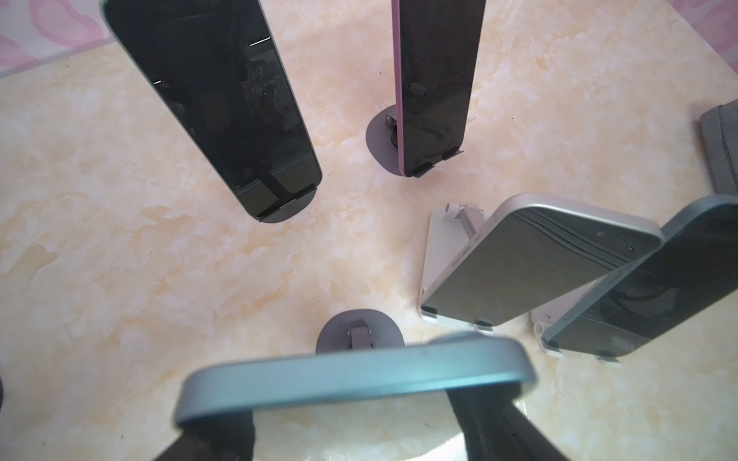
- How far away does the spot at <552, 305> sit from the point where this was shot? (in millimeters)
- 247 millimeters
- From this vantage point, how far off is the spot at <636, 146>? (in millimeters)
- 305 millimeters
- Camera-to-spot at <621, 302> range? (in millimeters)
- 181 millimeters
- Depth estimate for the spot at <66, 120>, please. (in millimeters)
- 284 millimeters
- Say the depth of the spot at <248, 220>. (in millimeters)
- 263 millimeters
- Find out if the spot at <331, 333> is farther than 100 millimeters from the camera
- yes
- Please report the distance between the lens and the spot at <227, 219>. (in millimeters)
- 262 millimeters
